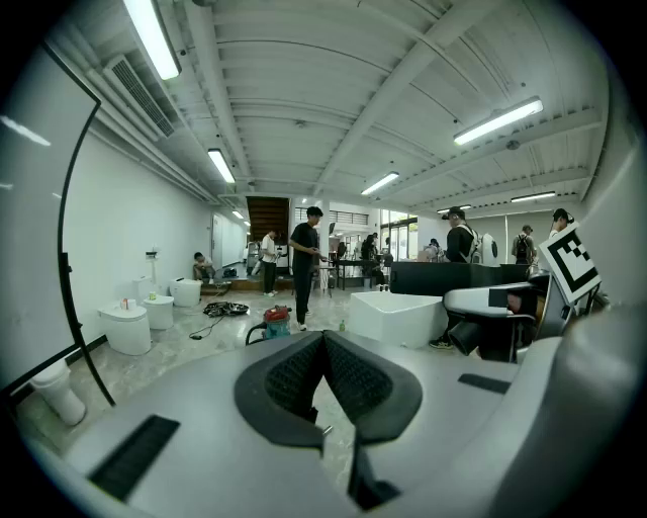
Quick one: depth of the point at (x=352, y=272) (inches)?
Estimated at 187.5 in.
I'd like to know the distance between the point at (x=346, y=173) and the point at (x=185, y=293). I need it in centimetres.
approx 425.6 cm
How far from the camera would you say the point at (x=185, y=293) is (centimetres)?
238.9 cm.
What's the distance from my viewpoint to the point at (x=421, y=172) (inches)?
Its depth is about 108.0 in.
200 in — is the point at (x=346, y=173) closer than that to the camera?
yes
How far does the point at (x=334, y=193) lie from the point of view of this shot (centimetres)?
Looks like 441.0 cm.
